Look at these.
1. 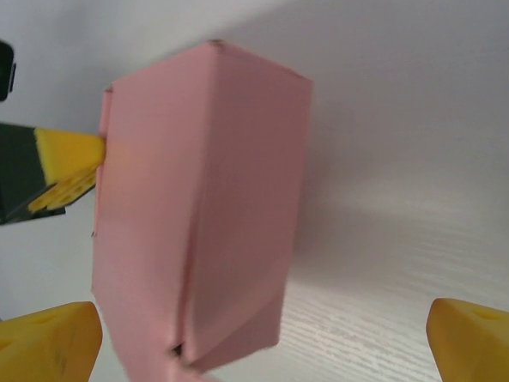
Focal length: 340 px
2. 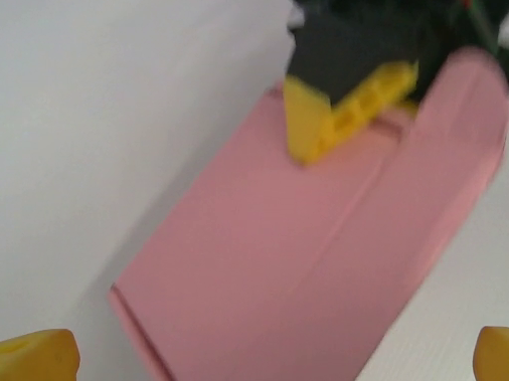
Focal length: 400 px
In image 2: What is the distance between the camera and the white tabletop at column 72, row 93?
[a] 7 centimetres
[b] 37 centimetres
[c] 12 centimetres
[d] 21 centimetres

b

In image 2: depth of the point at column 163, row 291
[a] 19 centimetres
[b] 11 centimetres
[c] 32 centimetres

a

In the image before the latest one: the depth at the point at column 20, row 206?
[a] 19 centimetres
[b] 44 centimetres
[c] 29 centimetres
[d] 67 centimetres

a

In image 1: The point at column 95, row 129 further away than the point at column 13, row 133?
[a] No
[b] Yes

b

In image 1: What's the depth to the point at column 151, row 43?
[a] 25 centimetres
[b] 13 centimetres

a

